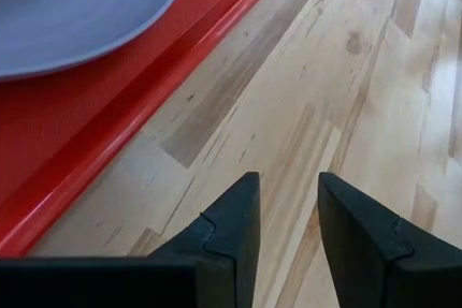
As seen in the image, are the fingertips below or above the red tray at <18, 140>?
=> In the image, the fingertips are below the red tray at <18, 140>.
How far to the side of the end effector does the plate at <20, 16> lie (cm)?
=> About 13.6 centimeters left, I think.
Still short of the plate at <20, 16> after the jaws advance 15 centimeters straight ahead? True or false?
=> False
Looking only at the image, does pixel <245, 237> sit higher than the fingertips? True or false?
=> False.
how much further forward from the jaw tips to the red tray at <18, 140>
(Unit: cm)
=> About 5.4 centimeters along the axis.
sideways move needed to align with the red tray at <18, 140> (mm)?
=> It's 125 millimeters left.
